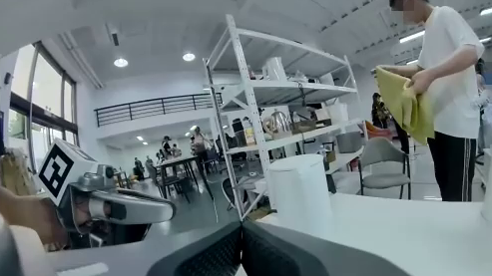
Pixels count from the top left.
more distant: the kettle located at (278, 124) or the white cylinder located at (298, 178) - The kettle.
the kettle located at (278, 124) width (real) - 19.4 centimeters.
